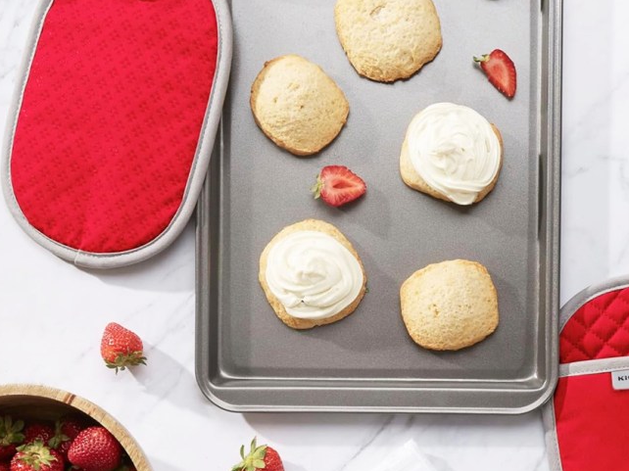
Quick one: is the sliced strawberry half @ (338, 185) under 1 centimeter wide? no
